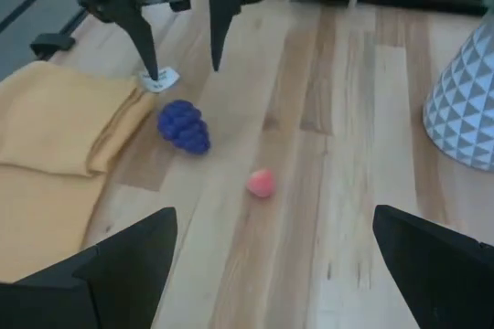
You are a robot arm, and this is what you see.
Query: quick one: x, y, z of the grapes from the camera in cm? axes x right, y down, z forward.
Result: (-6.6, -4.1, 30.7)
